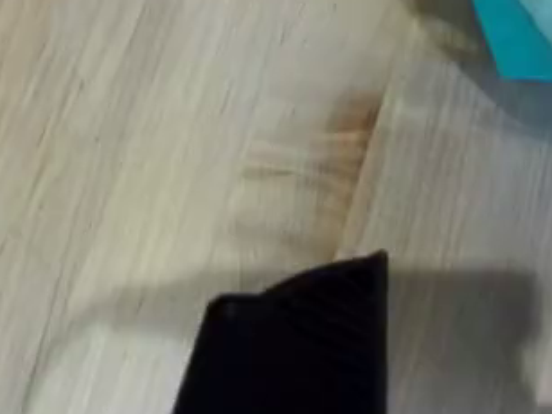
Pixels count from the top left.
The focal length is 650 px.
From the camera, how far is the surface at (410, 389)? 247 mm from the camera.
What's the straight distance from the surface at (479, 110) over to the surface at (144, 330)? That's roughly 159 mm.
From this vantage point, how far off is the surface at (225, 81)? Looks like 276 mm.
What distance is the surface at (319, 236) from the camera at? Approximately 261 mm.
Where along the depth axis is the surface at (144, 330), counting from the camera? 262 mm, roughly.
How far is the surface at (74, 366) from me, looking through this camera? Close to 262 mm.
Need depth of the surface at (454, 400) from the camera. Somewhere near 245 mm.
